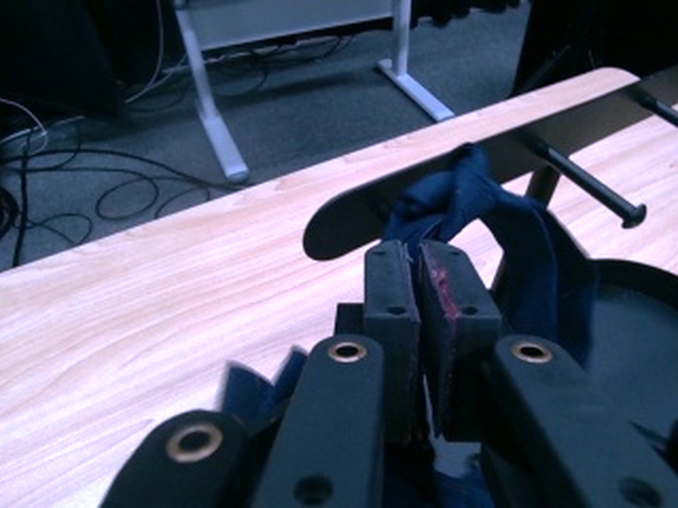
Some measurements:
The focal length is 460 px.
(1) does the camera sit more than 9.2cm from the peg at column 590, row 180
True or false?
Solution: true
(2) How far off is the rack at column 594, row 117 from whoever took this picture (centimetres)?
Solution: About 16.2cm from the camera.
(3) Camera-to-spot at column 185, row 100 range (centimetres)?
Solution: Looks like 171.6cm.
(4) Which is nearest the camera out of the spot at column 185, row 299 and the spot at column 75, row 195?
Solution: The spot at column 185, row 299, it seems.
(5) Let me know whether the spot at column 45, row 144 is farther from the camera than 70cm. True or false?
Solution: true
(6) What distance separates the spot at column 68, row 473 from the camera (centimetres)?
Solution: 27.1cm.
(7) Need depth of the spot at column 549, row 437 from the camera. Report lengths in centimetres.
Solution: That's 5.2cm.
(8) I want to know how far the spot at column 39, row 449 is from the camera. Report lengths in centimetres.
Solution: Estimated at 28.0cm.
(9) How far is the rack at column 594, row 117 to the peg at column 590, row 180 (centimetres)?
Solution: About 3.7cm, straight-line.
